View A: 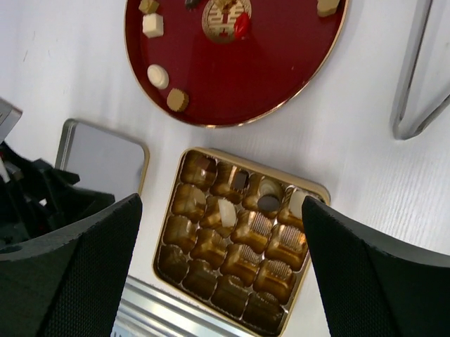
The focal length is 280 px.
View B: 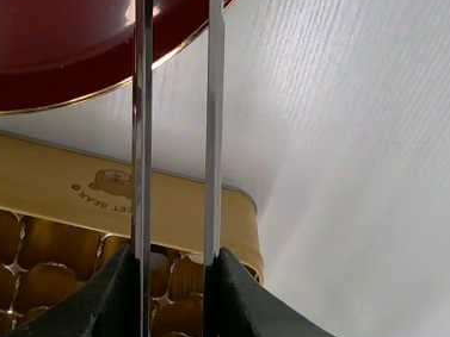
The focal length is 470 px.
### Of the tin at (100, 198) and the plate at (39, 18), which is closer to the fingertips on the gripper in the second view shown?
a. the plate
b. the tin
b.

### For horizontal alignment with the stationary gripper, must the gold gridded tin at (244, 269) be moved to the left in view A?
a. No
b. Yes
b.

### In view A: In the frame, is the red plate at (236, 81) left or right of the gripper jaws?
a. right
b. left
a.

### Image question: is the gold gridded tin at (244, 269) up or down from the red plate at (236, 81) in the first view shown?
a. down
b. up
a.

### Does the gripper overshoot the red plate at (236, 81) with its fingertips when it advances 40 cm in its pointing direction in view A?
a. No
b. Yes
b.

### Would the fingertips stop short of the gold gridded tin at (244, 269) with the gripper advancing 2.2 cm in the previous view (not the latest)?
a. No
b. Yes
b.

